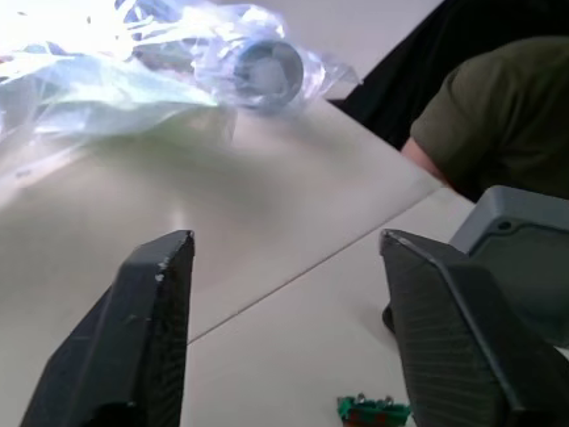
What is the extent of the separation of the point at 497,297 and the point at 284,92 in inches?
18.33

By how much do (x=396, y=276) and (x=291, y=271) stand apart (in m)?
0.325

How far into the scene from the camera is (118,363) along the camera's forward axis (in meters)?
0.060

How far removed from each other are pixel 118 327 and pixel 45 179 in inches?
14.31

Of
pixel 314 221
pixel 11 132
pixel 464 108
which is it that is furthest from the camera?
pixel 464 108

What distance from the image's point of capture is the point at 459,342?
6.9 cm

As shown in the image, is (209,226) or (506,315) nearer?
(506,315)

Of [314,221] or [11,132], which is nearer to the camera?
[11,132]

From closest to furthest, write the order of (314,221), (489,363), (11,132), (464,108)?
(489,363), (11,132), (314,221), (464,108)

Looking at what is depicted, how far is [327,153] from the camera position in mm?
611

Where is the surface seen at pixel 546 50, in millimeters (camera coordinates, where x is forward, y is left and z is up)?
(838, -409, 256)

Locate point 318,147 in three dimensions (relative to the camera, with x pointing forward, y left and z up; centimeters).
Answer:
(61.0, -3.9, 7.7)

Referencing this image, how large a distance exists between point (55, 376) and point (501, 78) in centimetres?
86.8

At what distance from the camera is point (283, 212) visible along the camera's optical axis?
0.479 metres

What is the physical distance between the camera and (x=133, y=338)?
0.063m

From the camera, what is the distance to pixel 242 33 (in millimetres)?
501

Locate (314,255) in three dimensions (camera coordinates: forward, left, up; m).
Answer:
(0.447, -0.025, -0.036)

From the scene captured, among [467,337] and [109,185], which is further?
[109,185]

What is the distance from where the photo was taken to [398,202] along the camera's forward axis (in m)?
0.584

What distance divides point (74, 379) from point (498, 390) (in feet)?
0.162

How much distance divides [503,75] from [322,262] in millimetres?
543

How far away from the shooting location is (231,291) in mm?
379

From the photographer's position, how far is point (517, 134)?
0.824 m
